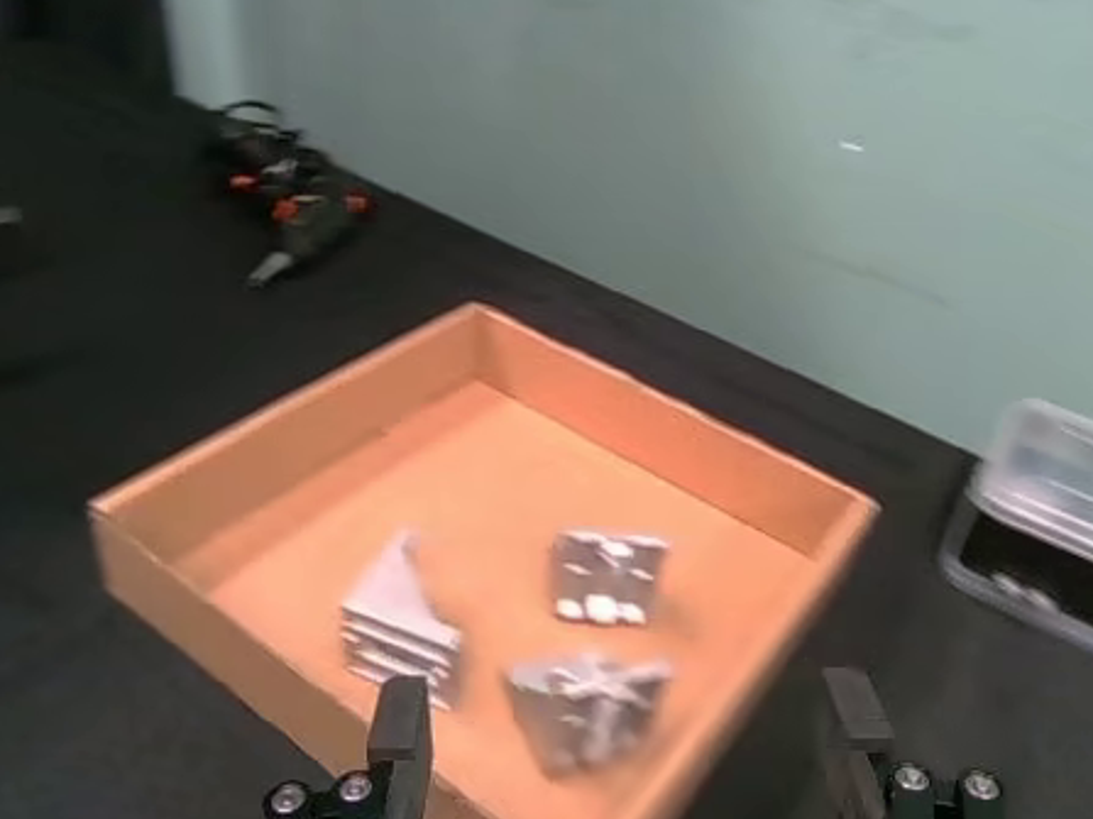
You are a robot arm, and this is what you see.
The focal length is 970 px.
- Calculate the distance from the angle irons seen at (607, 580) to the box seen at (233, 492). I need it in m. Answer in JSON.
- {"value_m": 0.14}
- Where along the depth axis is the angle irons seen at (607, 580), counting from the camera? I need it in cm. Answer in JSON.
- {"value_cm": 34}
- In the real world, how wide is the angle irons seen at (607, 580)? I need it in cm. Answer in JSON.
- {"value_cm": 4}
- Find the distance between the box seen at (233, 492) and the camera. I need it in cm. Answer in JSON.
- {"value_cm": 36}
